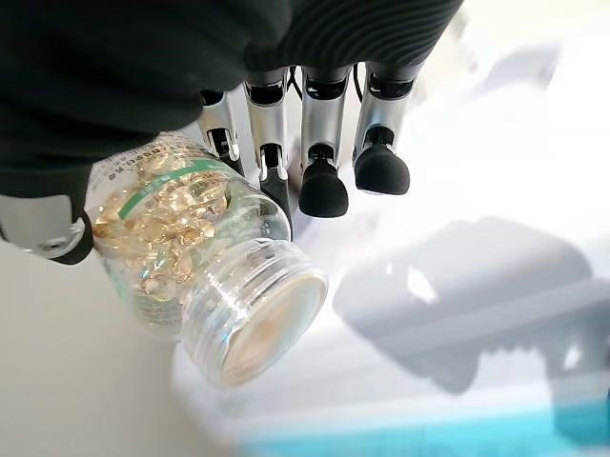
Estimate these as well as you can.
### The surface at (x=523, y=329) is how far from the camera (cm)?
It's roughly 17.6cm from the lens.

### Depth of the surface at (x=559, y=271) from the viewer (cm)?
The surface at (x=559, y=271) sits about 15.9cm away.

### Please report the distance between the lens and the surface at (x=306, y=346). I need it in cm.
The depth is 28.6cm.

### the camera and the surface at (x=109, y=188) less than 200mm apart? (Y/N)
Y

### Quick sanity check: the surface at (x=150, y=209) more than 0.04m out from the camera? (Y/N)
Y

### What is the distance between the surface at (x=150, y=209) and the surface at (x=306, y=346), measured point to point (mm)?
The distance is about 242mm.

